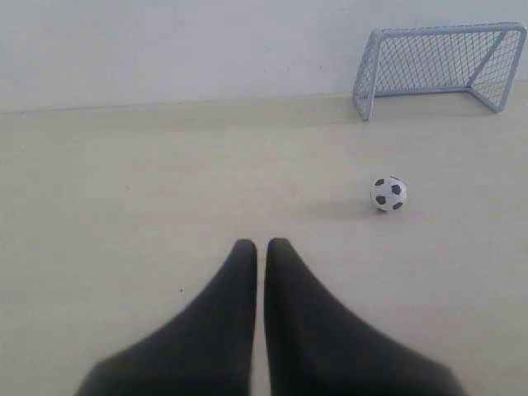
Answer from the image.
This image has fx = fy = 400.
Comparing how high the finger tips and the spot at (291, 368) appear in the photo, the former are higher.
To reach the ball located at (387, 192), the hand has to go right.
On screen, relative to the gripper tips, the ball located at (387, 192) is higher.
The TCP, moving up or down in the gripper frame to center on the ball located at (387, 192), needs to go 8 cm down.
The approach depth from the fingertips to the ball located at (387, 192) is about 27 cm.
